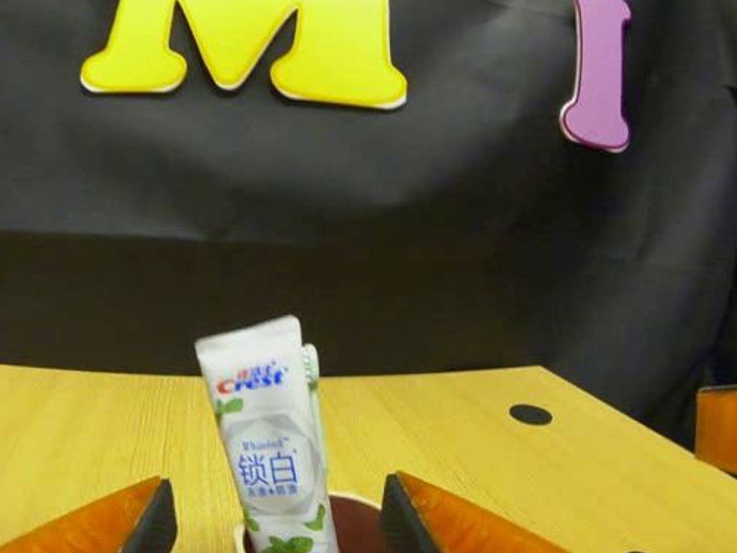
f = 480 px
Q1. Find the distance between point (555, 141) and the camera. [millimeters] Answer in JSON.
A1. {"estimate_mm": 538}

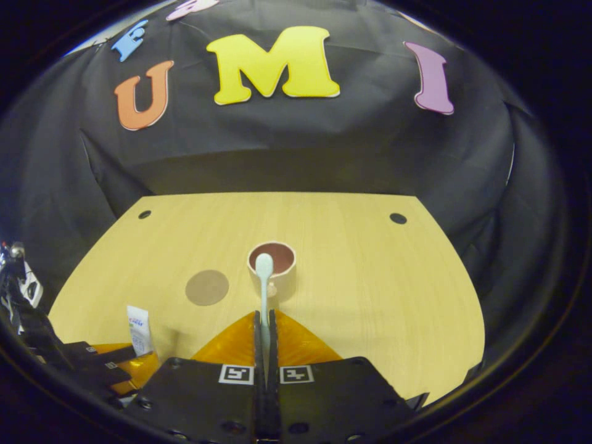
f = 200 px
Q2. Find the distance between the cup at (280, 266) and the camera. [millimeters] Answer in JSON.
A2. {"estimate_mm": 340}

